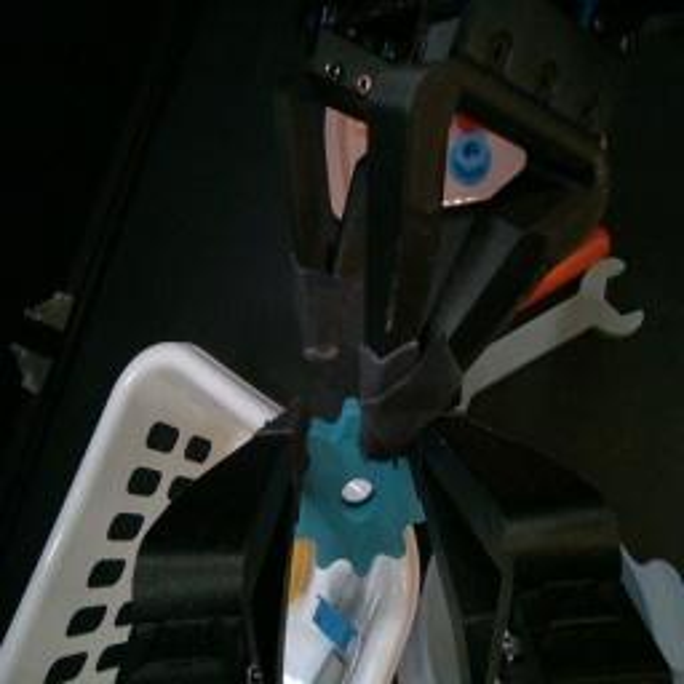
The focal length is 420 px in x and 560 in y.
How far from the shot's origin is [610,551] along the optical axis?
71 millimetres

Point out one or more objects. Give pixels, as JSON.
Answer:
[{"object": "blue gear", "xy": [356, 492]}]

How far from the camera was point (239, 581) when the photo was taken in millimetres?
69

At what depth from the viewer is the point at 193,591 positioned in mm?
69

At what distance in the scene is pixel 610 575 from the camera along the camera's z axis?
7.1 cm

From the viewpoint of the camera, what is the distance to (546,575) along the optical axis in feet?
0.23
